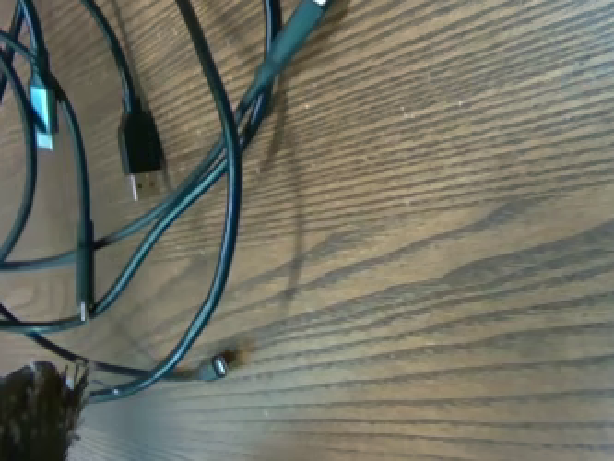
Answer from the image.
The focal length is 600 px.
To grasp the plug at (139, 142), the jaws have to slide left.
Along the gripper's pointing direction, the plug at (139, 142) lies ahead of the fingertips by 19.1 cm.
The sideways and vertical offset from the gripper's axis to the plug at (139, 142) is 11.4 cm left and 3.1 cm down.
